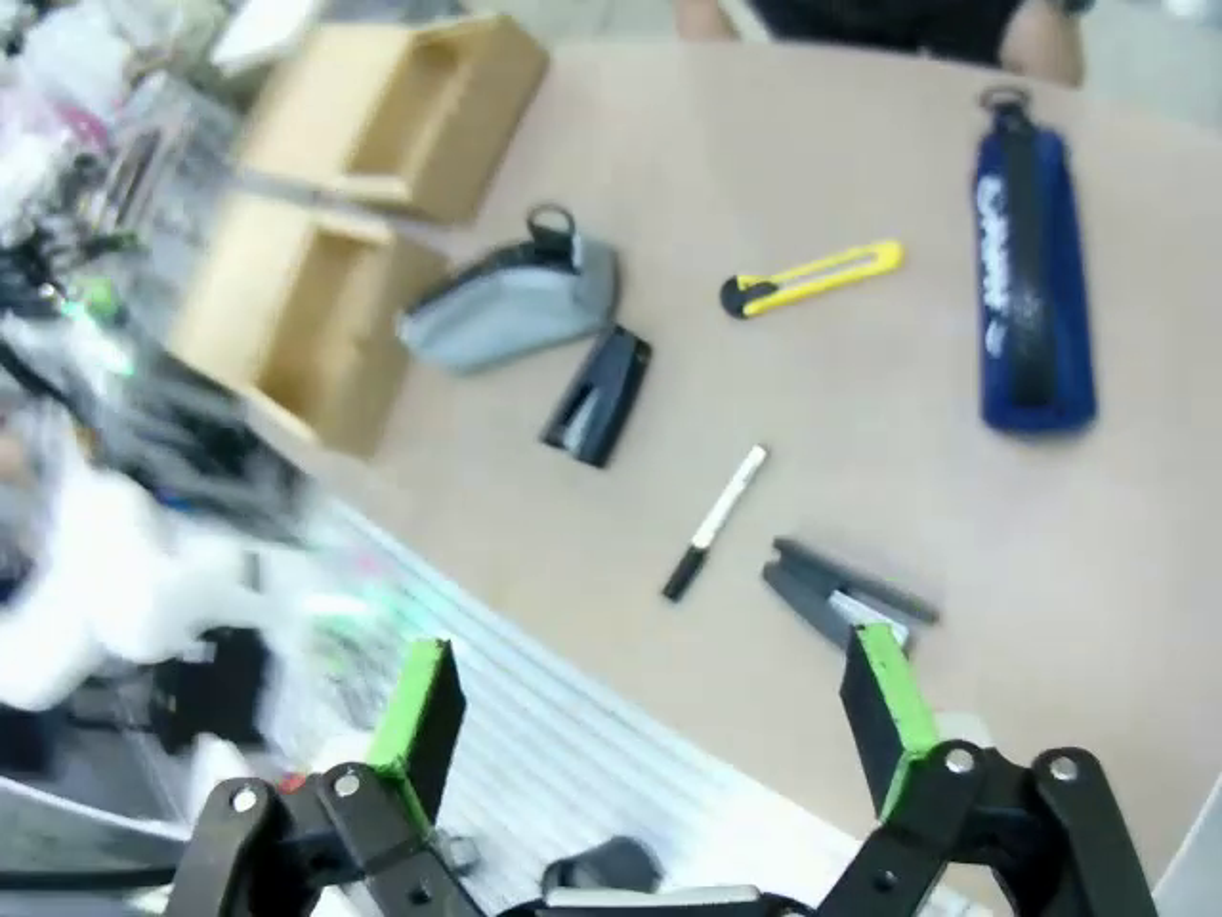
[INFO] object length the stapler near (583,428): 4 inches
[INFO] the box near (384,115) camera distance: 31 inches
[INFO] direct distance the box near (384,115)–the stapler near (583,428): 22 inches
[INFO] the stapler near (583,428) z distance from camera: 23 inches
[INFO] range to the navy pouch near (1037,377): 13 inches
[INFO] grip width for the stapler near (583,428): 2 inches
